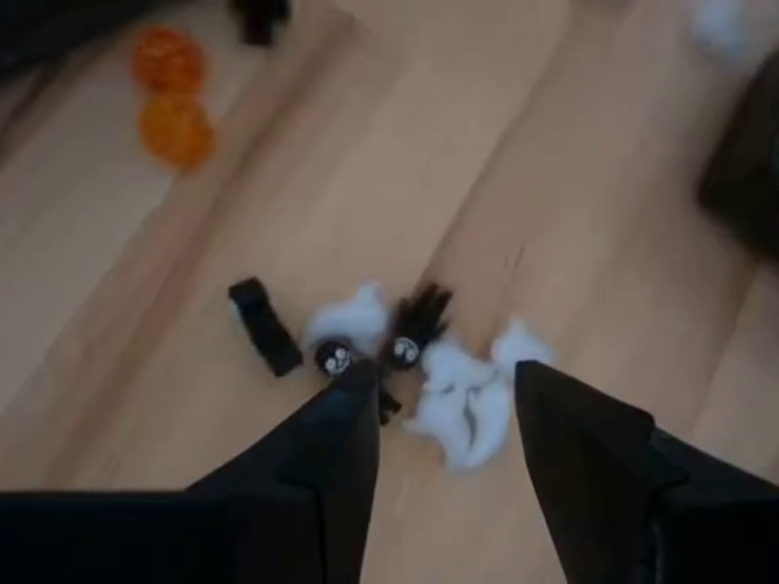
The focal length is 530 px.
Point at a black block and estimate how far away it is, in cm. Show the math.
Location: (265, 325)
Edge pixels: (238, 281), (290, 371)
Span in pixels = √((290 - 238)² + (371 - 281)²) = 104 px
Physical span ≈ 3.6 cm
Distance = focal length · physical span / span in pixels = 530 · 3.6 / 104 = 18.3 cm
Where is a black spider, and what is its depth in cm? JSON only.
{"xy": [419, 312], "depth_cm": 19.2}
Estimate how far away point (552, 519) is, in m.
0.088
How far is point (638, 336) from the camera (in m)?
0.224
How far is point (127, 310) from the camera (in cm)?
17.2
